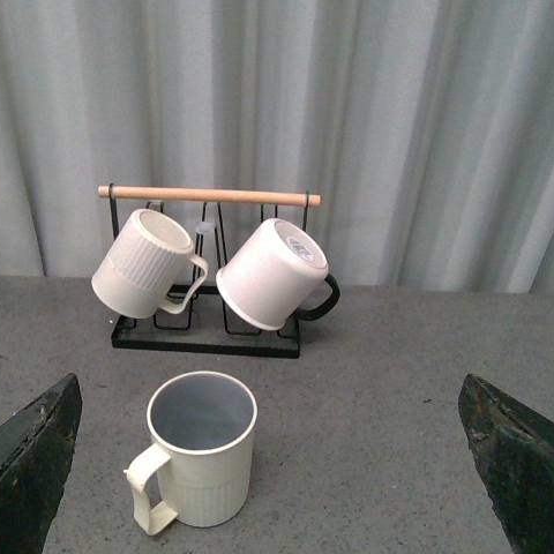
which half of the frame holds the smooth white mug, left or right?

left

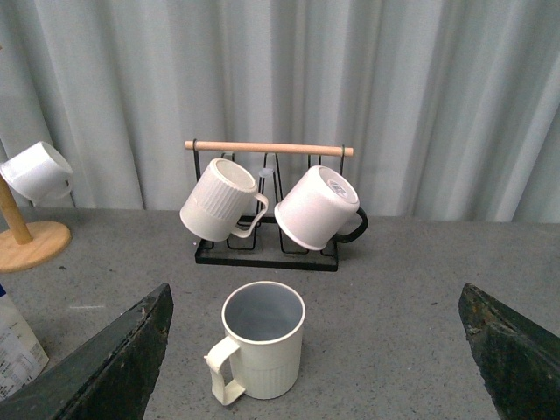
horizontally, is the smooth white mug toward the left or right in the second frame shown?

left

